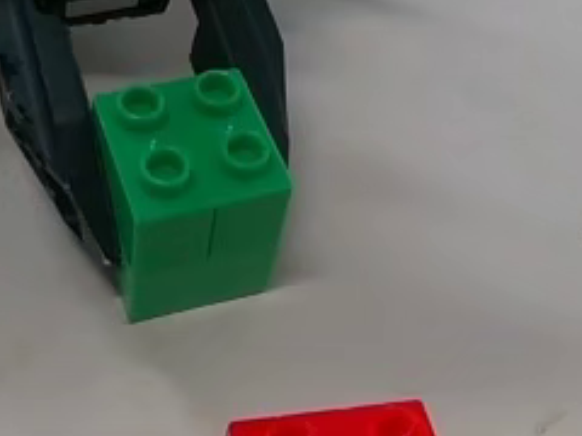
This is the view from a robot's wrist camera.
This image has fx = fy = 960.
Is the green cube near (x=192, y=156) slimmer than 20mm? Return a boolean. False
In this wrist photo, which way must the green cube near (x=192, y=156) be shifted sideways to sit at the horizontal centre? Right
